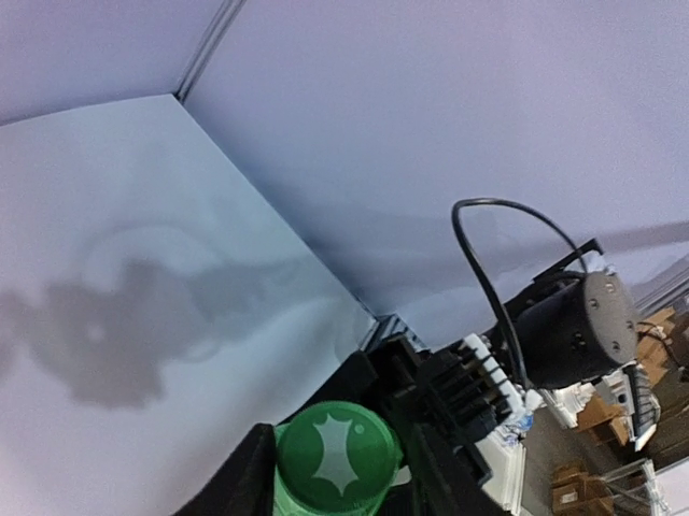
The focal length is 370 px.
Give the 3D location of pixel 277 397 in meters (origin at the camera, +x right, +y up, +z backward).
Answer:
(-0.096, -0.213, -0.505)

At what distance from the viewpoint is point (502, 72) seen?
20.87 inches

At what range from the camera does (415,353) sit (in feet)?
0.621

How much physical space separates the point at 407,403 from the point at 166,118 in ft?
2.453

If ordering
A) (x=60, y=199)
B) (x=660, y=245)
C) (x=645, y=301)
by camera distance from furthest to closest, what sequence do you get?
(x=645, y=301), (x=660, y=245), (x=60, y=199)

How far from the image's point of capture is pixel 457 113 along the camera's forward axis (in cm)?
59.1

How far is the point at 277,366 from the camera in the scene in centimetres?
53.8

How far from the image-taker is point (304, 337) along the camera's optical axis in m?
0.610

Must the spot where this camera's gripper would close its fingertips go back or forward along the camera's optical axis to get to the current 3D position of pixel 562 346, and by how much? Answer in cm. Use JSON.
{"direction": "forward", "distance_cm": 7.3}

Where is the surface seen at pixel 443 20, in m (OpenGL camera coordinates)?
(0.174, 0.401, -0.530)

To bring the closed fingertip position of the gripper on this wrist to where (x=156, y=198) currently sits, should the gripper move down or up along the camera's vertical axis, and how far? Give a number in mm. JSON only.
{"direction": "up", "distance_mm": 145}

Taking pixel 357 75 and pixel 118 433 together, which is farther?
pixel 357 75

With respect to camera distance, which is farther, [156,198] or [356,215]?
[356,215]

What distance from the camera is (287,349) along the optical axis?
572mm

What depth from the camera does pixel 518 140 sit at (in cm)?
56.6

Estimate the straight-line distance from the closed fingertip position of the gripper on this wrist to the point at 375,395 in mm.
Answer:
89

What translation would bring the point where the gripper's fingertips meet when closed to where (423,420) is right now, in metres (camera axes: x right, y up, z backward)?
(0.039, -0.029, -0.070)

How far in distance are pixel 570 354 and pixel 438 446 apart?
0.420 ft

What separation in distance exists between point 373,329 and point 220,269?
0.337m

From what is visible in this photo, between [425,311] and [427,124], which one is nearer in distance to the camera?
[427,124]

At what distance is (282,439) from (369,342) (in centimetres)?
65.0

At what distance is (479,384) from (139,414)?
40.9 centimetres

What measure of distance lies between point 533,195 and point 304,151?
1.507ft

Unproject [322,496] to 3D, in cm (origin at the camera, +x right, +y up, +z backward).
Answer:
(-0.5, -5.7, -7.2)

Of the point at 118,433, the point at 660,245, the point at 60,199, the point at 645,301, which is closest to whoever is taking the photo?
the point at 118,433

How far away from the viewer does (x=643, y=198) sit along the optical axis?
1.643 ft

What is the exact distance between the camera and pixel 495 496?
2.188 ft
